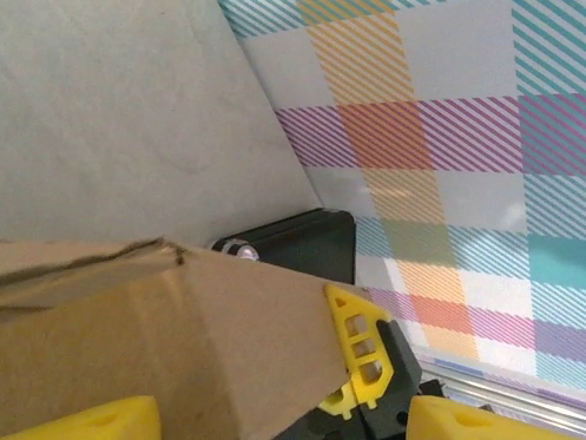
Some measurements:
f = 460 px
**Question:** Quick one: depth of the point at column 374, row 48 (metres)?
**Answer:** ~0.421 metres

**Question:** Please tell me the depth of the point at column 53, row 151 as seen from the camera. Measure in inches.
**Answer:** ~13.3 inches

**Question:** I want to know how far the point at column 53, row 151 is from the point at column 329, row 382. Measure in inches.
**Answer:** ~10.9 inches

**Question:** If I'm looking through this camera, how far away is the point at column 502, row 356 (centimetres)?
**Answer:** ~72.8 centimetres

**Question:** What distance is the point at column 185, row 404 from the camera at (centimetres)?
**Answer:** ~9.2 centimetres

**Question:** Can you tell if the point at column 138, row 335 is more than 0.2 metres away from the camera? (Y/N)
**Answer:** N

